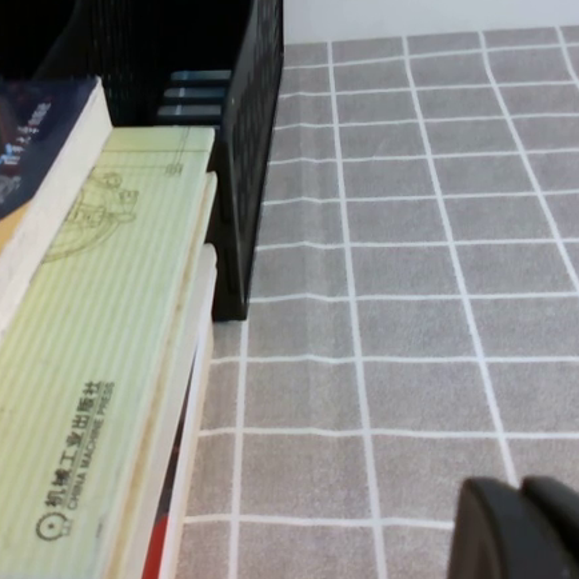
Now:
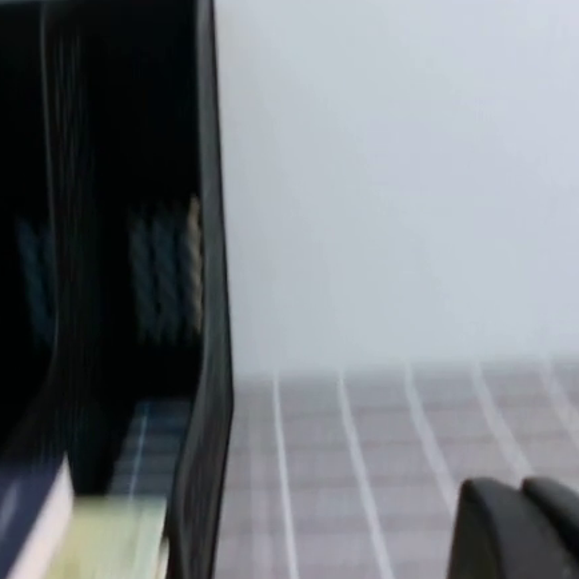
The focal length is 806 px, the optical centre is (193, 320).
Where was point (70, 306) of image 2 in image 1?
out of view
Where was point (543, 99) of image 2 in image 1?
out of view
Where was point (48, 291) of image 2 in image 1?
out of view
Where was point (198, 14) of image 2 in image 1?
out of view
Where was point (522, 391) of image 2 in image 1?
out of view
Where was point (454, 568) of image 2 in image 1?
on the gripper
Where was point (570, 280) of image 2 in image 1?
out of view
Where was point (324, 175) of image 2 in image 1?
out of view
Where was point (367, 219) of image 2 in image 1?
out of view
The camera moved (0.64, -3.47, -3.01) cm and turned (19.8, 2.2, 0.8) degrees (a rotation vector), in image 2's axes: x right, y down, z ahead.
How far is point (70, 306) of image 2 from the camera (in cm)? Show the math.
Same point in image 1: out of view, so can't triangulate
Depth ≈ 47.3 cm
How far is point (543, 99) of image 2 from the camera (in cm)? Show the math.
Same point in image 1: out of view, so can't triangulate
Depth ≈ 55.8 cm
